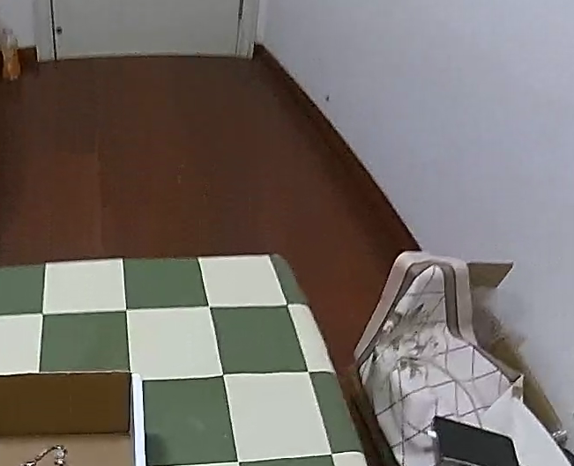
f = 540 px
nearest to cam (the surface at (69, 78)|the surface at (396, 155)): the surface at (396, 155)
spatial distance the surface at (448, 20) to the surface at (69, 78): 56 in
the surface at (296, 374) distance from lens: 17 in
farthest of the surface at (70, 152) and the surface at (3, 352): the surface at (70, 152)
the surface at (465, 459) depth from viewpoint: 27 in
